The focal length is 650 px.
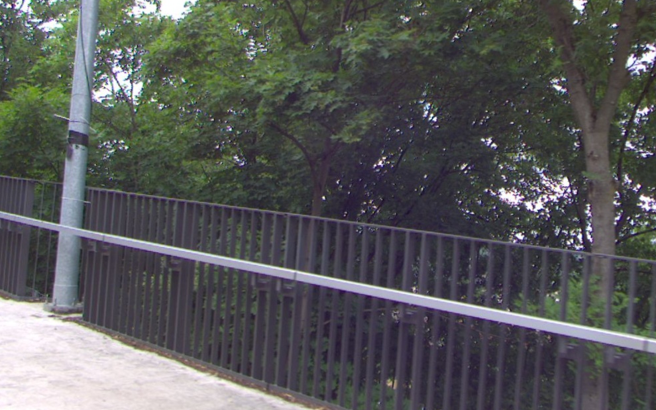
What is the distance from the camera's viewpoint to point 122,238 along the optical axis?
627 centimetres

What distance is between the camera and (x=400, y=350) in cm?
1243

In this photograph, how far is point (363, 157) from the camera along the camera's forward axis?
39.6 feet

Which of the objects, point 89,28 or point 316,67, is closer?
point 89,28

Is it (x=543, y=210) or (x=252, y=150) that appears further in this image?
(x=543, y=210)

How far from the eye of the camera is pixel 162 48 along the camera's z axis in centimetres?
968

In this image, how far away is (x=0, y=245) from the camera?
8091 millimetres

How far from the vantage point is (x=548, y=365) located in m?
11.5

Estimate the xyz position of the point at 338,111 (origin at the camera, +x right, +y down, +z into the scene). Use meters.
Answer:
(0.14, -1.02, 7.52)

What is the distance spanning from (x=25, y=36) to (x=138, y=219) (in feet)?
39.1

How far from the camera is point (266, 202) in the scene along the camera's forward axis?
10.4 meters

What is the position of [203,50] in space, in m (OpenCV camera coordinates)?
(-1.79, -2.16, 9.83)

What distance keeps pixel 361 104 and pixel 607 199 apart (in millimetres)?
2898

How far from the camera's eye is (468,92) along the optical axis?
8.16 metres

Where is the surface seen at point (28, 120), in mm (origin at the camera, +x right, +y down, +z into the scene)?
(-4444, -1201, 10310)

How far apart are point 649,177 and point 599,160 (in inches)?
167

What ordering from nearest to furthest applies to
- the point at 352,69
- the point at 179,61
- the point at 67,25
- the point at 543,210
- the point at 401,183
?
the point at 352,69
the point at 179,61
the point at 67,25
the point at 401,183
the point at 543,210

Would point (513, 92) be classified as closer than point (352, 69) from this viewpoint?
No

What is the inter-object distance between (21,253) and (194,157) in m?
3.57

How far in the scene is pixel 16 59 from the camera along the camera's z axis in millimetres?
16275

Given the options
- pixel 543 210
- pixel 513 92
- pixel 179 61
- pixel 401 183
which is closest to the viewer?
pixel 513 92

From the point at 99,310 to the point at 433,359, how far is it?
7.84 m

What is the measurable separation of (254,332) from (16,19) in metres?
12.2
